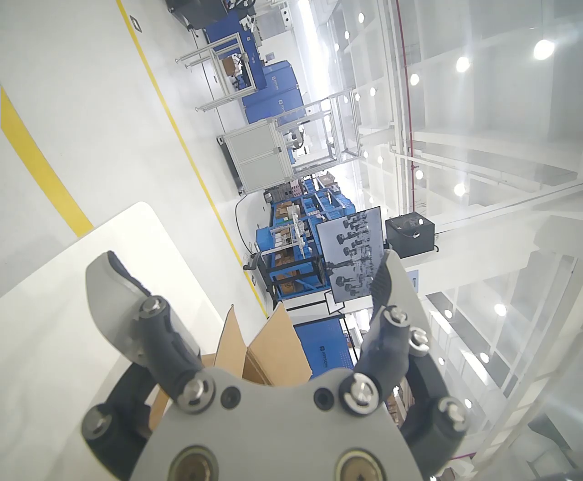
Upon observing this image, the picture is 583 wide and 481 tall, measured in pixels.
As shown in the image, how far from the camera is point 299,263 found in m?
3.111

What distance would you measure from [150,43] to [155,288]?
2752mm

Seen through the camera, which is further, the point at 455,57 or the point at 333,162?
the point at 455,57

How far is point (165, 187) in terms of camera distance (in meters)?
1.648

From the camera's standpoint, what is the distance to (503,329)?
474.7 centimetres

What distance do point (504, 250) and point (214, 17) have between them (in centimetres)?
606.3

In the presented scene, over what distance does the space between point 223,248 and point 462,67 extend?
638.3 centimetres

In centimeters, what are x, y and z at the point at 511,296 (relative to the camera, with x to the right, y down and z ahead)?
(511.2, 113.1, 441.6)

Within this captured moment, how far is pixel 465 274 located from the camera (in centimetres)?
371.1

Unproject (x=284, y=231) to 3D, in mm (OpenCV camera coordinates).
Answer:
(124, -250, 4233)

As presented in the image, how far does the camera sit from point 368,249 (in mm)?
2903

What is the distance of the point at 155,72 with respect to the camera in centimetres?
195.4

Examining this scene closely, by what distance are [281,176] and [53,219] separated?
3.018 meters

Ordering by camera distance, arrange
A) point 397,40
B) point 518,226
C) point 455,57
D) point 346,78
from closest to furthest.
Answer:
point 518,226, point 455,57, point 397,40, point 346,78

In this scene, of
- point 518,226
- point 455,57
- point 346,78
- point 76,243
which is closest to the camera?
point 76,243

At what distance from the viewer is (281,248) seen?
3643 millimetres

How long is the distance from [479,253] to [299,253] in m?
3.065

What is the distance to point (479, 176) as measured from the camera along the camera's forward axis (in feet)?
16.895

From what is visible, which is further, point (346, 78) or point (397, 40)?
point (346, 78)

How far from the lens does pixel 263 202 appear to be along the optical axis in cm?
542.4

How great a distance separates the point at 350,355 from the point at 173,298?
368.9 centimetres

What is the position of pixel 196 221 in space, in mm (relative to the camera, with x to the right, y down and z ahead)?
(-747, -209, 1981)
